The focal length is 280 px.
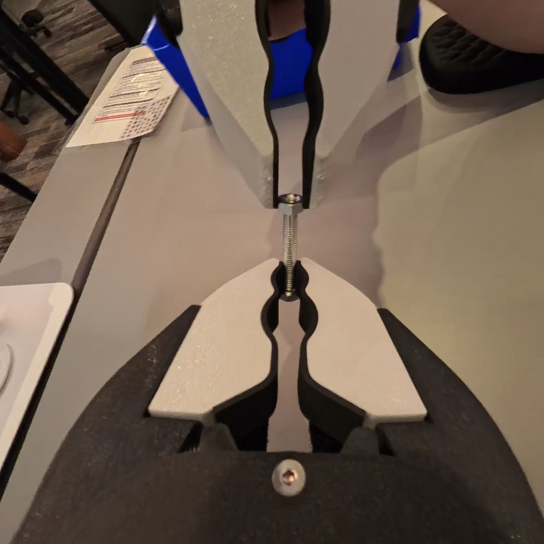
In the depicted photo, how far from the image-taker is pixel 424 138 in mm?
270

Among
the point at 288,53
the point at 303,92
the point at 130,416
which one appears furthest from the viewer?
the point at 303,92

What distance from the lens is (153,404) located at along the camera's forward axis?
6.6 centimetres

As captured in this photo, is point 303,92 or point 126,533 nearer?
point 126,533

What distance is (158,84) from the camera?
20.18 inches

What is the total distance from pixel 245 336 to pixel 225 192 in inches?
10.89

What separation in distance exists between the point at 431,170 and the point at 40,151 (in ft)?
9.775

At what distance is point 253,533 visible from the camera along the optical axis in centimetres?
4.2

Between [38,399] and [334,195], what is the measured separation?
1.161 feet

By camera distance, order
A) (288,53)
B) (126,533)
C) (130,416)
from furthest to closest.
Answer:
1. (288,53)
2. (130,416)
3. (126,533)

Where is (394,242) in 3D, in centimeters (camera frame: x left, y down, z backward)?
(-10.5, -2.5, -23.2)

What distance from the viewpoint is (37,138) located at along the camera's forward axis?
2509 mm

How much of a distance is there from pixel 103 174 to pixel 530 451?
0.551 metres

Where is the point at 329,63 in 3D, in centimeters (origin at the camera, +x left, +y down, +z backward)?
(-1.8, -6.3, -8.6)

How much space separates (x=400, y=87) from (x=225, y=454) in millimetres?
385

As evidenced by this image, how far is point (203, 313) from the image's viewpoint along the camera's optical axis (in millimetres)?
94

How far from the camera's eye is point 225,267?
11.20 inches

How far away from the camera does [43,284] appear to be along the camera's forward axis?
1.206 ft

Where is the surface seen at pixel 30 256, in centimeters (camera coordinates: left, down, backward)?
(32.3, -2.1, -41.1)

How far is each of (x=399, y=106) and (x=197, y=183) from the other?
244 millimetres

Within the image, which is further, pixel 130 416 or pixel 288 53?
pixel 288 53

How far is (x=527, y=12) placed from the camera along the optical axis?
203mm

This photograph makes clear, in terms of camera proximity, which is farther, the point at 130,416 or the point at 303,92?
the point at 303,92
